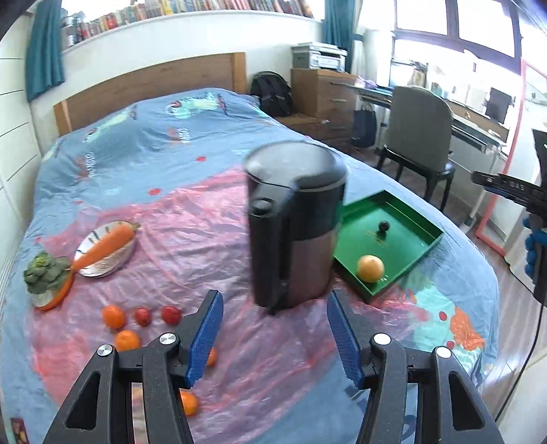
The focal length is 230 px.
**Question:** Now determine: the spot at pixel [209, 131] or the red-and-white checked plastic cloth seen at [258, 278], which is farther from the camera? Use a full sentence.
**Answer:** I can't tell, because I don't see any red-and-white checked plastic cloth.

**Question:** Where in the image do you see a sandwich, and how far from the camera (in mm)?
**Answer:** I can't spot any sandwich.

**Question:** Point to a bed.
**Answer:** [132, 161]

